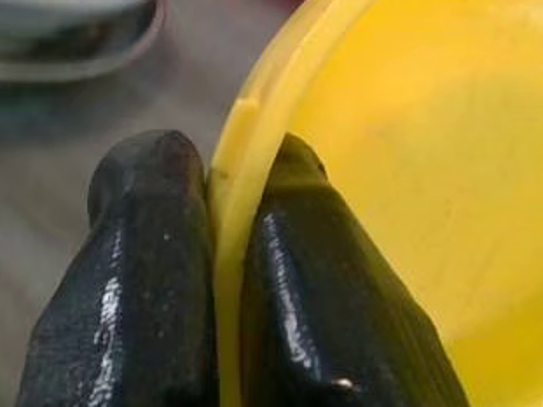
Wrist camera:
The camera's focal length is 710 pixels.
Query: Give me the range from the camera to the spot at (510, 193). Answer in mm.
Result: 143 millimetres
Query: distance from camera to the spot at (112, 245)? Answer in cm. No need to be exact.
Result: 7 centimetres
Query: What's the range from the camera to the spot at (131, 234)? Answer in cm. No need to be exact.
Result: 7 centimetres
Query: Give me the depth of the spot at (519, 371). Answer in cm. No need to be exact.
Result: 15 centimetres
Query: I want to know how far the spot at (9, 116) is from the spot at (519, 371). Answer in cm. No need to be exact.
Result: 20 centimetres
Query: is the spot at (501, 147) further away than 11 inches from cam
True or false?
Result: False
